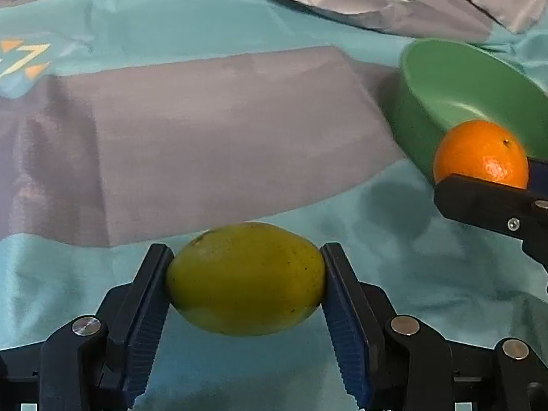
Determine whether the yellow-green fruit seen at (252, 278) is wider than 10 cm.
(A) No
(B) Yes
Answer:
(A)
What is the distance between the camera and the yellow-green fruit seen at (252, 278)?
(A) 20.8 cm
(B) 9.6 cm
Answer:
(B)
